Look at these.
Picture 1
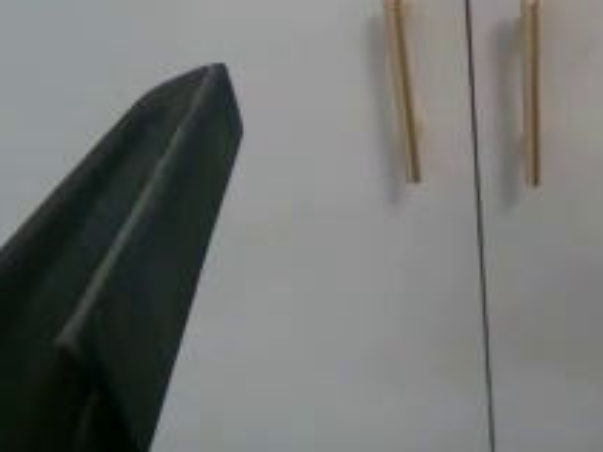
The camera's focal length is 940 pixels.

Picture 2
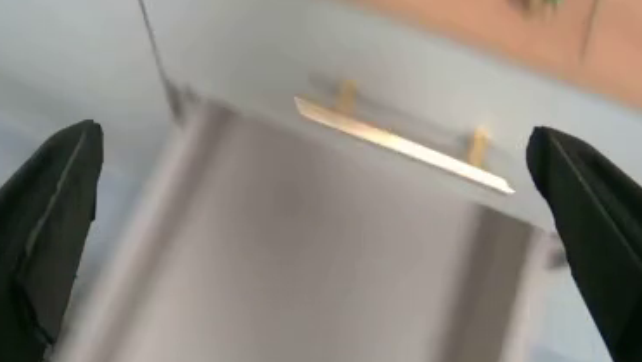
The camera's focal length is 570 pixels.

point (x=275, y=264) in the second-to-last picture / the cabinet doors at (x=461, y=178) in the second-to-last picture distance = 17.5cm
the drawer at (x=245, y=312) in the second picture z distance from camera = 61.9cm
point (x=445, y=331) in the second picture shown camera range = 63.5cm
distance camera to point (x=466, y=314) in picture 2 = 64.0cm
